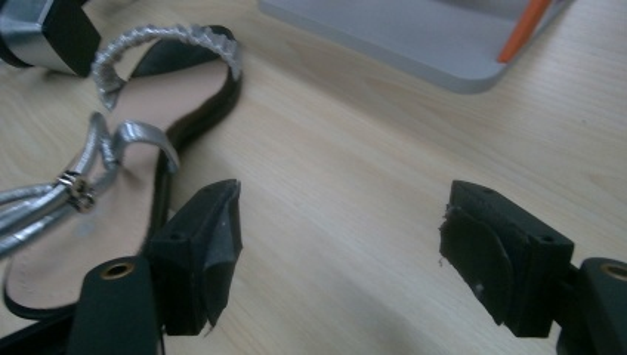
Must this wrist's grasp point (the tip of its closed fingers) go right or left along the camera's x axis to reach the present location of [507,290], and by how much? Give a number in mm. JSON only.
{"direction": "right", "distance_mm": 35}

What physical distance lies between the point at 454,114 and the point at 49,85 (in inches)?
12.31

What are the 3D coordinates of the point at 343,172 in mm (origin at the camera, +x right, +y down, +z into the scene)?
(17, -3, 181)

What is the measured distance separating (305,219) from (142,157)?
11.1 centimetres

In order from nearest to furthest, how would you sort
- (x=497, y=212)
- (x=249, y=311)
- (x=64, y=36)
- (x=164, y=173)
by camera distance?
(x=497, y=212), (x=249, y=311), (x=164, y=173), (x=64, y=36)

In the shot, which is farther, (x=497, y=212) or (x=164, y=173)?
(x=164, y=173)

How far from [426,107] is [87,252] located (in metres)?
0.211

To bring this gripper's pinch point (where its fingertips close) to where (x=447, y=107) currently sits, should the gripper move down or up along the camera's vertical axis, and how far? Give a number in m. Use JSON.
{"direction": "up", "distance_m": 0.050}

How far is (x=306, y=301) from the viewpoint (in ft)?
0.473

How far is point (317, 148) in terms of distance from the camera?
7.61 inches

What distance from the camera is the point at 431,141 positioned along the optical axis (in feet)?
0.609

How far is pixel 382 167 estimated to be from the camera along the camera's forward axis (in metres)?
0.179

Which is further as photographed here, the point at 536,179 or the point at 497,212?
the point at 536,179

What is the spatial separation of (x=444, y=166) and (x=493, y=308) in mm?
109

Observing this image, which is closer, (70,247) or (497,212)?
(497,212)

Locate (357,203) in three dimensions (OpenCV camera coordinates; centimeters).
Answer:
(2.3, 1.4, 16.9)

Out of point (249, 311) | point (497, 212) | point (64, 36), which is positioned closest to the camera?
point (497, 212)

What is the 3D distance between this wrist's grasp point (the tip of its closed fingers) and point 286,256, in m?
0.059

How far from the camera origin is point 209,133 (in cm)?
21.0

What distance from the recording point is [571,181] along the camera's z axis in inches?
6.35

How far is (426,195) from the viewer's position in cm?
16.6

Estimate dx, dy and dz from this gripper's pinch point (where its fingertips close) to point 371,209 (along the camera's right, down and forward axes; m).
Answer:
(0.022, 0.010, 0.054)

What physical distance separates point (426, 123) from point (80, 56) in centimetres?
27.7

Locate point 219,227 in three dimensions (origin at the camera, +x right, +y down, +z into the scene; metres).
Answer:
(-0.023, 0.012, 0.080)

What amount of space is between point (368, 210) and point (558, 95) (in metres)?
0.143

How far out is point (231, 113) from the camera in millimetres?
219

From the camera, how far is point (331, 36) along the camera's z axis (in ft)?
0.833
